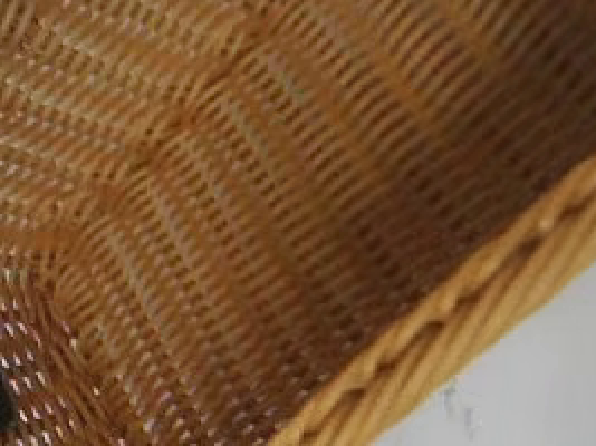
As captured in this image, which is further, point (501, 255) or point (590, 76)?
point (590, 76)

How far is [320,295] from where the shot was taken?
354 mm

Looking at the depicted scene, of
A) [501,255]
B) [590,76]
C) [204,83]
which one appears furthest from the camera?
[204,83]

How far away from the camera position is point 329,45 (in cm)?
36.2

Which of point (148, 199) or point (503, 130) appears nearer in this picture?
point (503, 130)

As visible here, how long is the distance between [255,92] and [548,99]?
10.9 cm

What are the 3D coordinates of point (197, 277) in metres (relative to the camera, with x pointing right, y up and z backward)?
(-0.035, -0.020, -0.393)

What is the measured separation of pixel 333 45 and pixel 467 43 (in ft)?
0.161

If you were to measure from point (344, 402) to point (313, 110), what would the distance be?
0.503 ft

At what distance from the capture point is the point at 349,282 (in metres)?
0.348

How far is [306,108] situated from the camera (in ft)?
1.200

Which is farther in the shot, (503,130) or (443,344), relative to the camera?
(503,130)

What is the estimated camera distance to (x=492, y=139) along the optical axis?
31.9cm

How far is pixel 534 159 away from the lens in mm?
309

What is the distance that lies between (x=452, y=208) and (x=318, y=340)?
6.2cm

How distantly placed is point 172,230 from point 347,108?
8.6 centimetres

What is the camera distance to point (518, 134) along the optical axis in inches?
12.36

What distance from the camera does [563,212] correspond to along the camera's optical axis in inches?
8.26

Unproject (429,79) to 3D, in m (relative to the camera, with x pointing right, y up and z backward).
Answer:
(0.039, 0.041, -0.336)

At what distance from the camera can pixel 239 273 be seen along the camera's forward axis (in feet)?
1.244

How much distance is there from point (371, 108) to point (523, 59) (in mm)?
52

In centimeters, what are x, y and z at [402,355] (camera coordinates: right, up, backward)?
(2.1, -2.7, -22.2)

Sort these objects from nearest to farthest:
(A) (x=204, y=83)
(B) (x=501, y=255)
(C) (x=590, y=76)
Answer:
(B) (x=501, y=255)
(C) (x=590, y=76)
(A) (x=204, y=83)
